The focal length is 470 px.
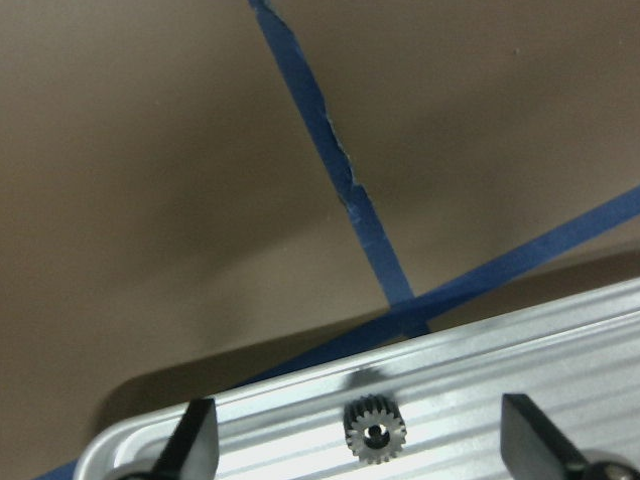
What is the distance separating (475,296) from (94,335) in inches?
5.63

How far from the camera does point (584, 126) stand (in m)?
0.173

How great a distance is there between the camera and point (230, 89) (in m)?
0.170

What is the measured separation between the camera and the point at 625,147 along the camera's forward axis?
0.173 metres

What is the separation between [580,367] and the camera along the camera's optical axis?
177 millimetres

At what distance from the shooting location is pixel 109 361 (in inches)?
6.90

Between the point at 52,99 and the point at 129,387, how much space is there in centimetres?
11.0

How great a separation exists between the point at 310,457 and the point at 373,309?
0.198 ft

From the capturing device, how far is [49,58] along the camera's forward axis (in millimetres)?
168

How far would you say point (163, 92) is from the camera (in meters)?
0.169

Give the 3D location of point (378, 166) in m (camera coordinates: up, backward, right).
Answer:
(0.027, -0.172, 0.021)

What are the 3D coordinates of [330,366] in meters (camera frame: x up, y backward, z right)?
(-0.045, -0.164, 0.004)

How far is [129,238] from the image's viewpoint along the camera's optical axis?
0.566ft

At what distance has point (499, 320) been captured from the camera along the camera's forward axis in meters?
0.166

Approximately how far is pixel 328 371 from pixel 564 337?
0.090 meters

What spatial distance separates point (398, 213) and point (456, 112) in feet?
0.140

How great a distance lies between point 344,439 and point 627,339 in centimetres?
11.4

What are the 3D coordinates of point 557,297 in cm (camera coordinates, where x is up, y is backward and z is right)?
(-2.2, -17.7, 9.0)
